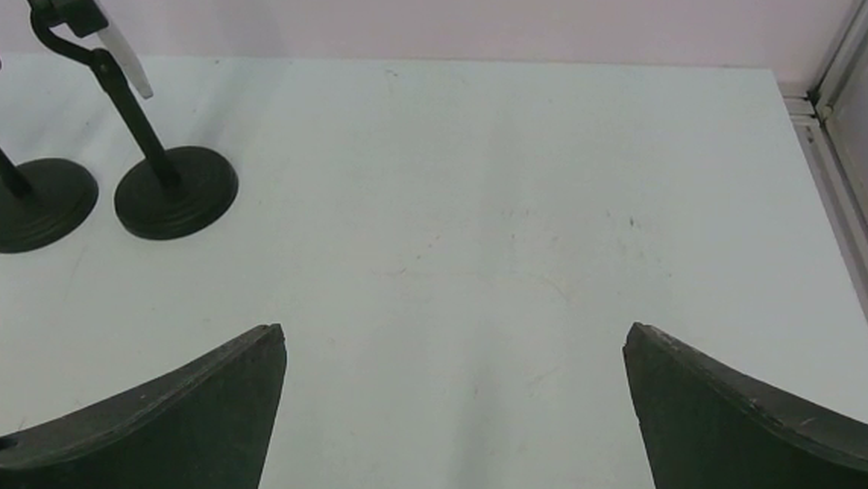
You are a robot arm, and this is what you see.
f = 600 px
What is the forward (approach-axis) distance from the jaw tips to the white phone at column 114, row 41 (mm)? Roughly 323mm
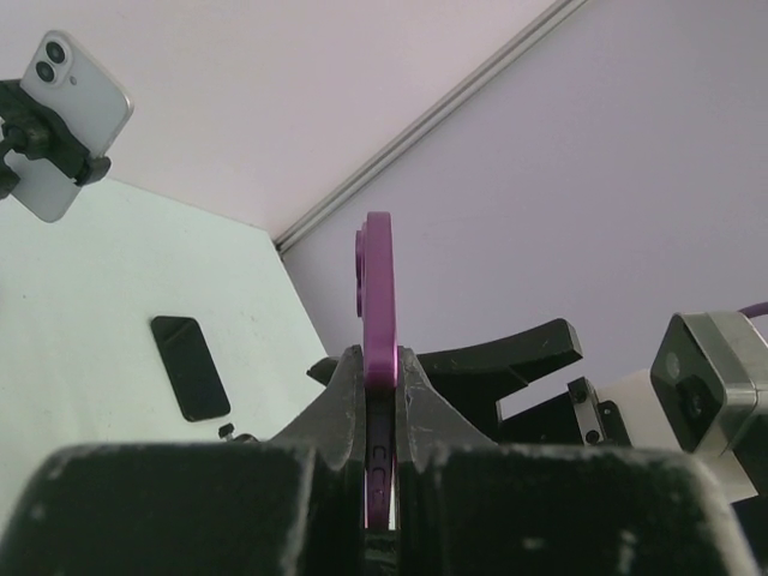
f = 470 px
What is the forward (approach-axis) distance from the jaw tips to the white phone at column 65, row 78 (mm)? Roughly 249mm
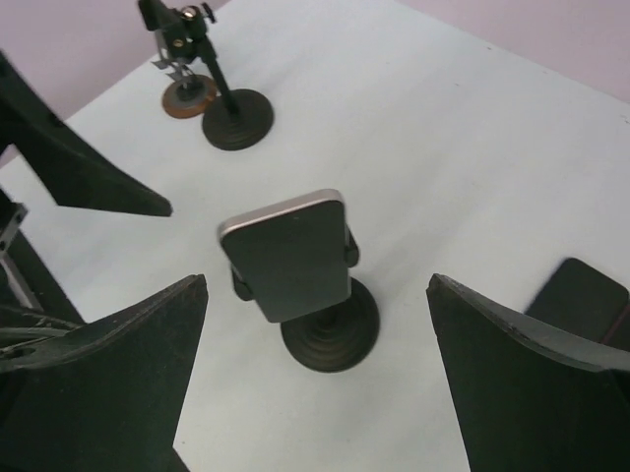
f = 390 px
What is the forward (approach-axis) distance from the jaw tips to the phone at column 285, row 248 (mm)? Roughly 53mm
